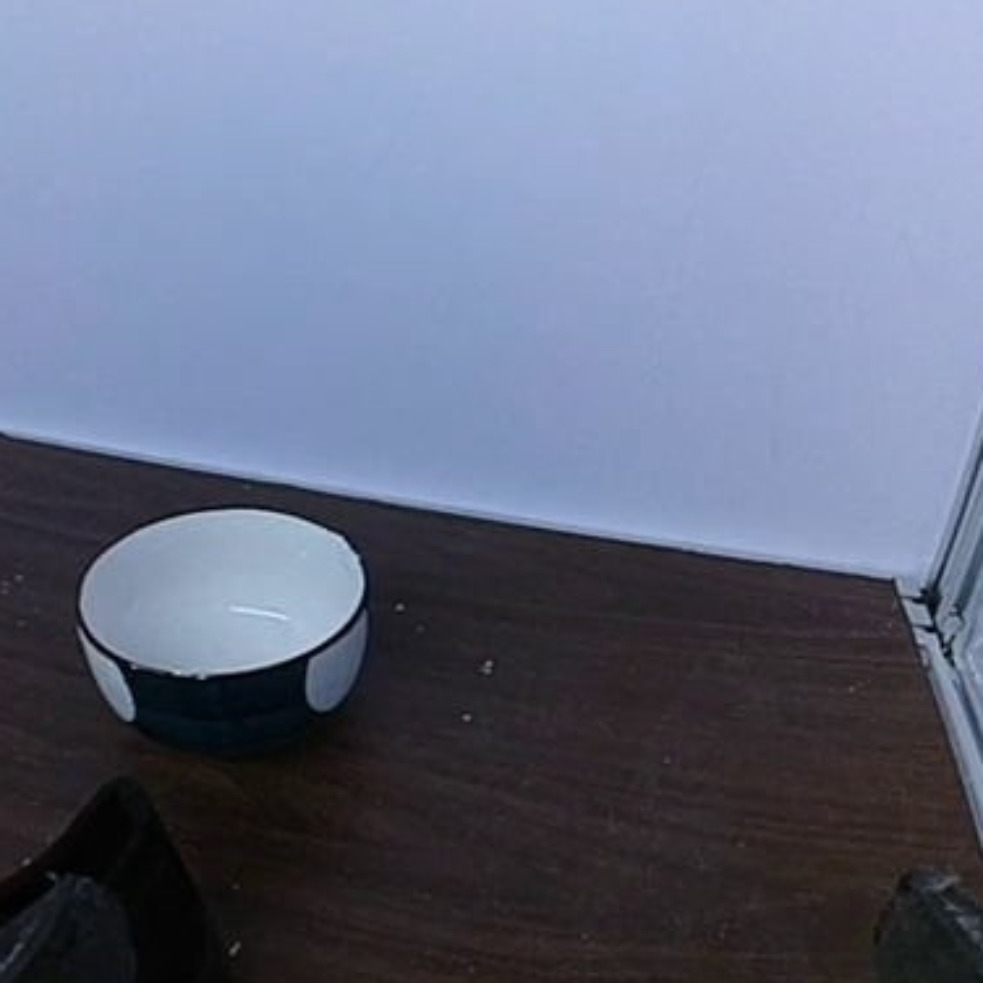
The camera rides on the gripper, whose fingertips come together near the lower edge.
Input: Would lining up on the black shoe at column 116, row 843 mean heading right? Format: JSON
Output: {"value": false}
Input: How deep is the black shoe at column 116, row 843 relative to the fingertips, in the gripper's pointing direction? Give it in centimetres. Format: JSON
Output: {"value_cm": 8.4}
